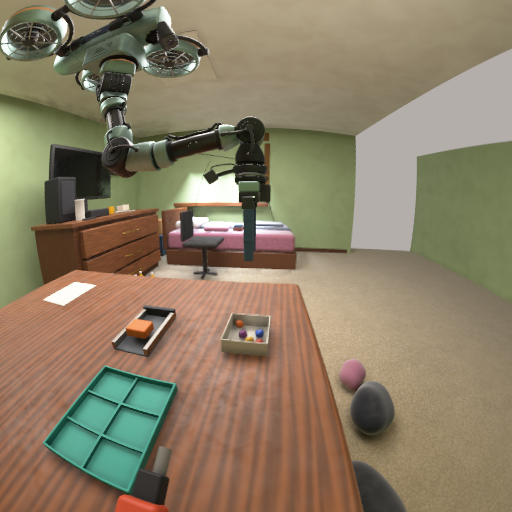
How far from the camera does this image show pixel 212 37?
130.0 centimetres

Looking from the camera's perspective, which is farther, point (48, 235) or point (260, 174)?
point (48, 235)

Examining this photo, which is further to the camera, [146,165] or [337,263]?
[337,263]

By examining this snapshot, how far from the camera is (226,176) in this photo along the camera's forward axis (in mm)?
4536

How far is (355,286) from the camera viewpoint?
2922 millimetres

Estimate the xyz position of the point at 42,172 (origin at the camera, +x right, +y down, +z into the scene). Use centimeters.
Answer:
(-295.9, -115.7, 192.5)

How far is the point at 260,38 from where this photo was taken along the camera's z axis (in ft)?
4.406

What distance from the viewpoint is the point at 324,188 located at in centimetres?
449.7

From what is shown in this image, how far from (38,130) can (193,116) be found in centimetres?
269.0

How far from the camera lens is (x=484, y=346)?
1.238 metres

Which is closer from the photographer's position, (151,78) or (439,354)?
(439,354)

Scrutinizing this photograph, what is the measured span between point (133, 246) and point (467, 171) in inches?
243.02

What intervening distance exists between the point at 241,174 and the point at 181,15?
6.199ft

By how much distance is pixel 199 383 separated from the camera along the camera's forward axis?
15.54 inches

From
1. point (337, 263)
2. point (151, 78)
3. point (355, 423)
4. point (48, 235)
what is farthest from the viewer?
point (337, 263)

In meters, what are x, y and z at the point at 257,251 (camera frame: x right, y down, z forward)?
(0.024, -0.073, 3.611)

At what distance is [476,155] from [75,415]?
18.577 feet

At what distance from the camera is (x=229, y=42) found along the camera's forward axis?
1.400 meters

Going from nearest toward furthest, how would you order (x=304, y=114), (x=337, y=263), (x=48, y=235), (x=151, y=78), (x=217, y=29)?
(x=217, y=29), (x=48, y=235), (x=151, y=78), (x=304, y=114), (x=337, y=263)

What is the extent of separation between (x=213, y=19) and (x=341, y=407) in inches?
115.64

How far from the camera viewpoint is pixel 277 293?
848mm

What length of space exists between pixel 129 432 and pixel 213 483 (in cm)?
16.1

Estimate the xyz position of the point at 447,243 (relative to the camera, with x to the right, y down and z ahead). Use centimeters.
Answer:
(432.6, -28.2, 374.0)
